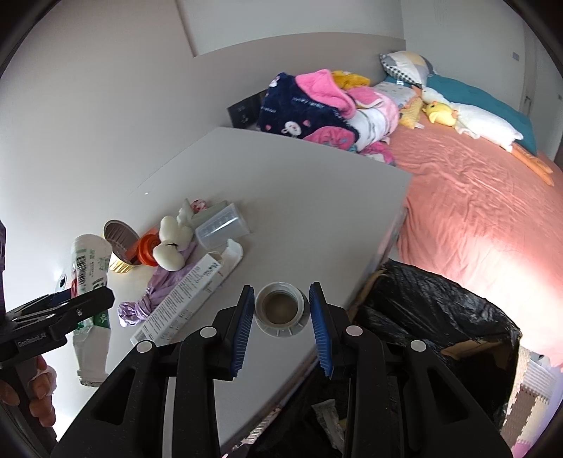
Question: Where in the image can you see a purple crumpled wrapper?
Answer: (141, 303)

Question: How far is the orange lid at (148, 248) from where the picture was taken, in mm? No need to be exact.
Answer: 238 mm.

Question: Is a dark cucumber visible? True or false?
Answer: False.

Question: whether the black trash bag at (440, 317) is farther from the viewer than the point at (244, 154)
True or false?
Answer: False.

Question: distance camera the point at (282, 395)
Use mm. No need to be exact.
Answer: 163 mm.

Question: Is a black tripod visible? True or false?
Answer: False.

